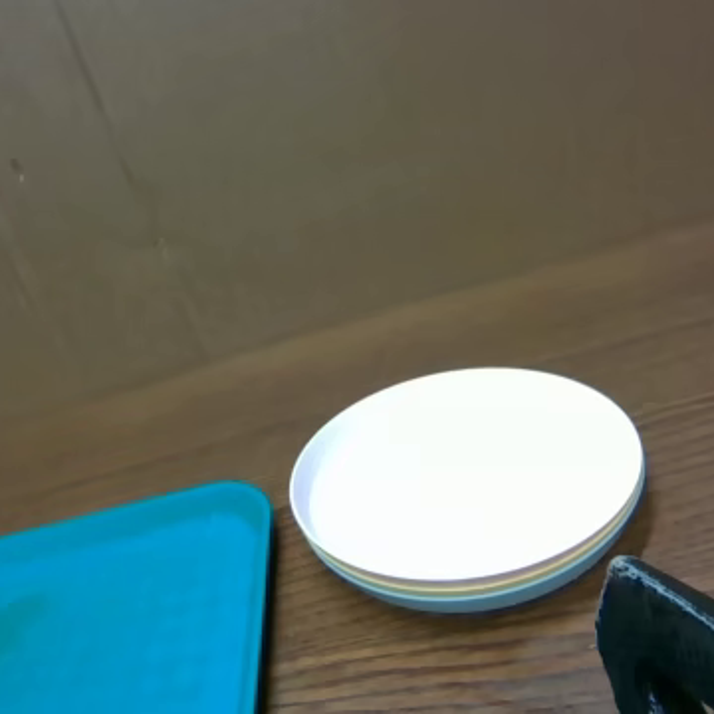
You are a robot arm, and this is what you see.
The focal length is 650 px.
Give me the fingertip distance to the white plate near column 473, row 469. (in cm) 29.6
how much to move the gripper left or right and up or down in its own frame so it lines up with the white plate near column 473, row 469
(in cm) 10.5 to the right and 14.2 down
